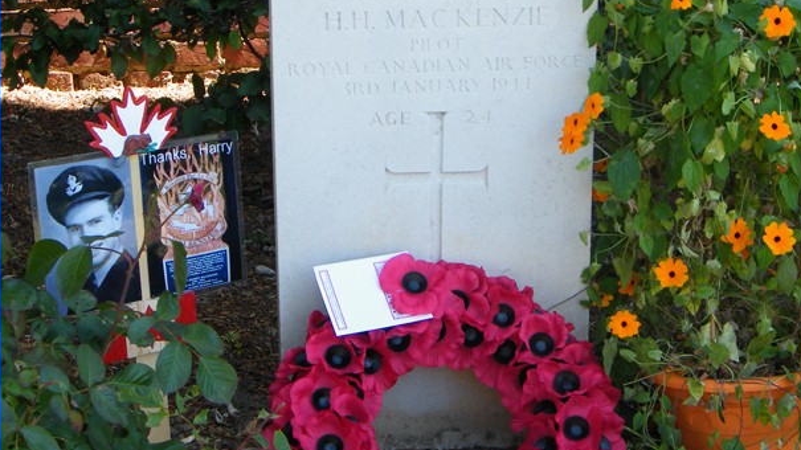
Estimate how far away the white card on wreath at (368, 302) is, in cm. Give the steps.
Edges: (333, 331), (431, 314)
Physical size: about 21.6 cm
Size in the image = sqrt((431 - 333)^2 + (331 - 314)^2) = 99 px
Focal length: about 1180 px
Depth = focal length * physical size / size in the image = 1180 * 21.6 / 99 = 257.5 cm
